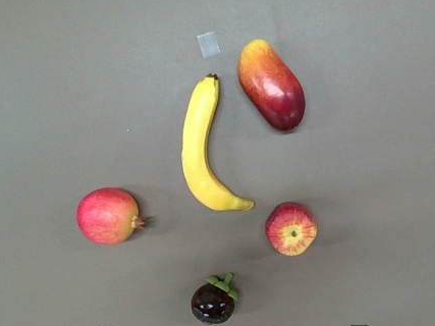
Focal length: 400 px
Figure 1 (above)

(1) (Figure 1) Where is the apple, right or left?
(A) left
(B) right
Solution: B
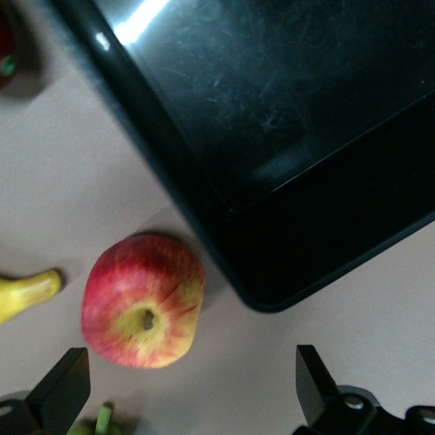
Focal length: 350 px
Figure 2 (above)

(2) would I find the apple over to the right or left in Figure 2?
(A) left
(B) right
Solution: A
